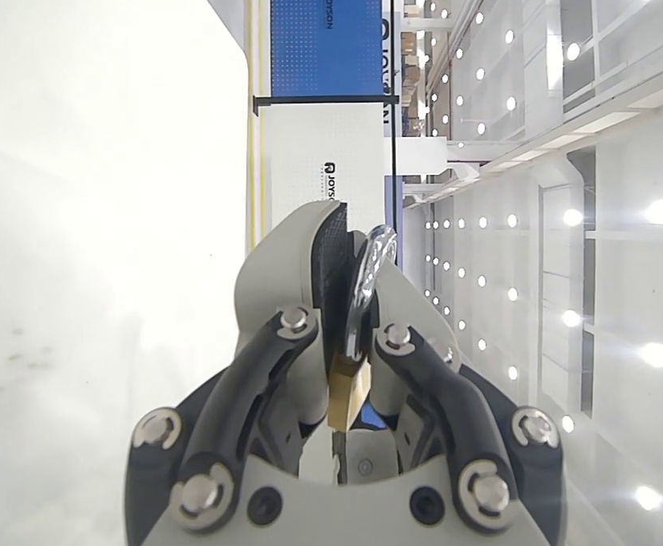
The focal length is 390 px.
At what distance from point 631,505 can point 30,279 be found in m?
9.663

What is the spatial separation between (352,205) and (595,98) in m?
7.125

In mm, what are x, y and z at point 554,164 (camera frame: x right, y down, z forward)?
(5362, -2590, 8677)

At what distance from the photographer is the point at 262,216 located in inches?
124.79

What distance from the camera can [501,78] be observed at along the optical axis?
357.01 inches

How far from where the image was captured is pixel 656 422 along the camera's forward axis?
6422 mm

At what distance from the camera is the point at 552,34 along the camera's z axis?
759.8 centimetres

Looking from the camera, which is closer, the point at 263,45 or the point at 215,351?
the point at 215,351

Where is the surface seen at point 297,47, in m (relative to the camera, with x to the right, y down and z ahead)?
(-0.271, -1.752, 2.852)

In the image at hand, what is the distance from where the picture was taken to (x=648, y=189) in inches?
262.96

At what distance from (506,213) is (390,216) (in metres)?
8.232

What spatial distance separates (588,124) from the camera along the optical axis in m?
7.149

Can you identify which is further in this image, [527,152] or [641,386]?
[527,152]

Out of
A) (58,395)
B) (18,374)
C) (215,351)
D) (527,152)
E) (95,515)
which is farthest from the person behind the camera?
(527,152)

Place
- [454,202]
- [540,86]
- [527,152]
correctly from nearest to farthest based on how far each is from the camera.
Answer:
[540,86], [527,152], [454,202]

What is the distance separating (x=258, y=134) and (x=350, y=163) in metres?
0.776

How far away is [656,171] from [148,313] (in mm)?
8983

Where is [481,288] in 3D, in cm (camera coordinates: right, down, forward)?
(425.4, 43.7, 1066.9)

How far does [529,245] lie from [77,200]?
1034.1 cm

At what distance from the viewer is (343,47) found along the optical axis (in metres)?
2.823

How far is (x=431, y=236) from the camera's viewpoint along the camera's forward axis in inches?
433.13

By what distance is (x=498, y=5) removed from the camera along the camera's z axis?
29.492 ft

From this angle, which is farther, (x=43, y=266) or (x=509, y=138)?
(x=509, y=138)
